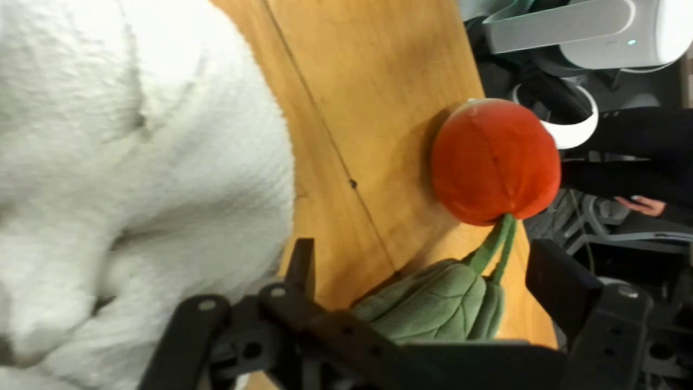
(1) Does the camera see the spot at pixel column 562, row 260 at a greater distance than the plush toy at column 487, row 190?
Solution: no
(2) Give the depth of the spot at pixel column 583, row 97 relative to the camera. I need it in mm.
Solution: 420mm
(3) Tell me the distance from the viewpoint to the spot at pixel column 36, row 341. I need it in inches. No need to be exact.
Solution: 4in
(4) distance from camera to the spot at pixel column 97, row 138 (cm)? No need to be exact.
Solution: 12cm
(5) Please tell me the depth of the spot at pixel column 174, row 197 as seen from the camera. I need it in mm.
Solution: 118mm
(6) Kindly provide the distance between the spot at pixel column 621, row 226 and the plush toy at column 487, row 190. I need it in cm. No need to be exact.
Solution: 165cm
